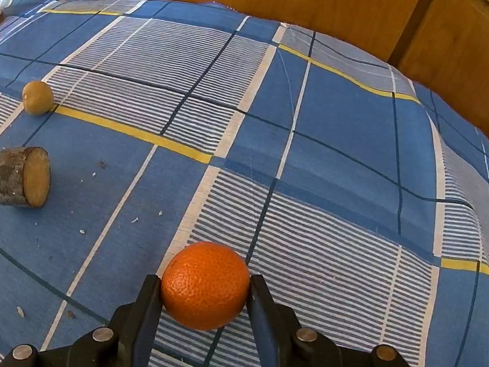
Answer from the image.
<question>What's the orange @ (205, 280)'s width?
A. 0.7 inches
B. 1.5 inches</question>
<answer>B</answer>
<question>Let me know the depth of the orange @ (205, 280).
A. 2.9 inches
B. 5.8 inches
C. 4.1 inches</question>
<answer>C</answer>
